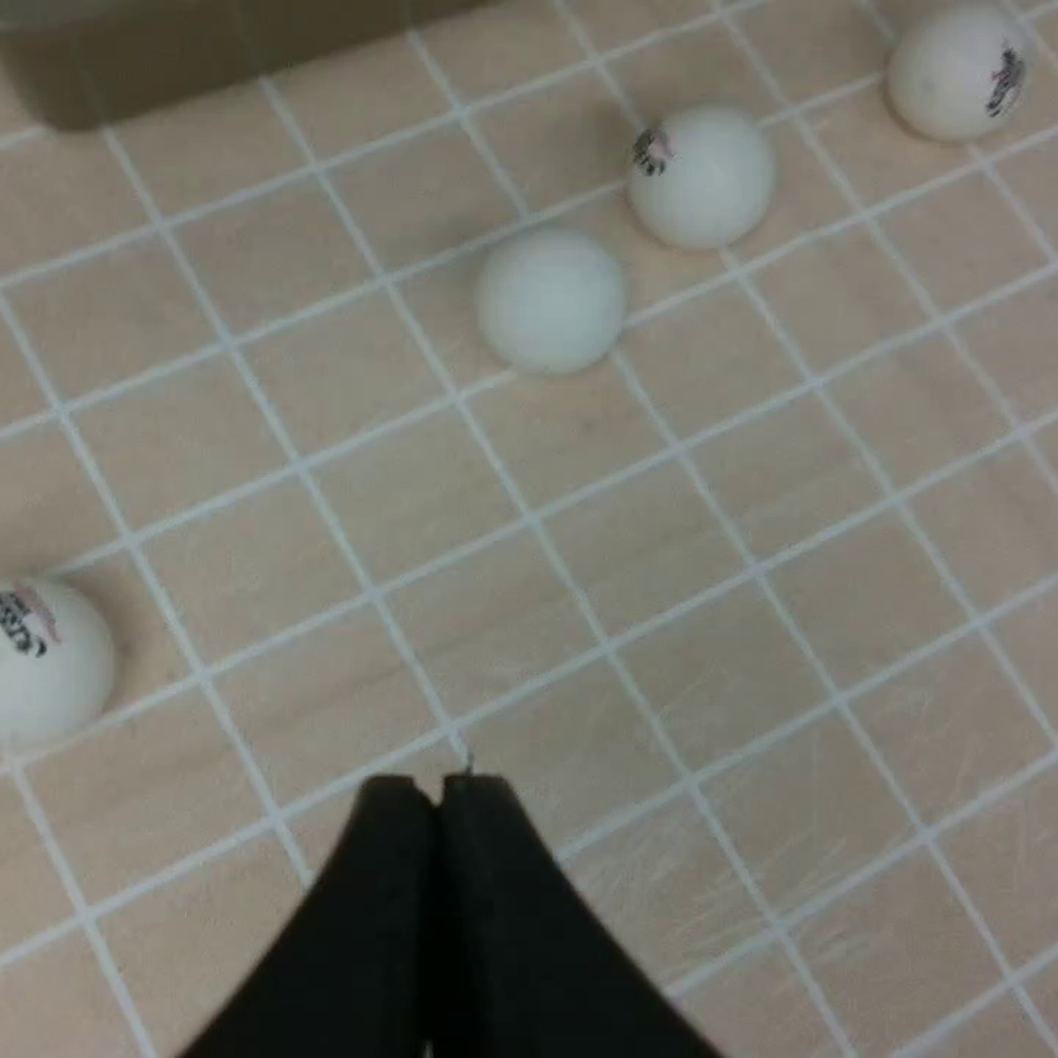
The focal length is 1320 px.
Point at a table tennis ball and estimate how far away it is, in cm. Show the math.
Pixel: (703, 178)
Edge pixels: (694, 249), (712, 104)
Span in the image = sqrt((712 - 694)^2 + (249 - 104)^2) = 146 px
Real span: about 3.8 cm
Depth = focal length * real span / span in the image = 1320 * 3.8 / 146 = 34.4 cm
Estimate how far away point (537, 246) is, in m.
0.334
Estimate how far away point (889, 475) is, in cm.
36.8
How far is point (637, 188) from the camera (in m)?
0.363
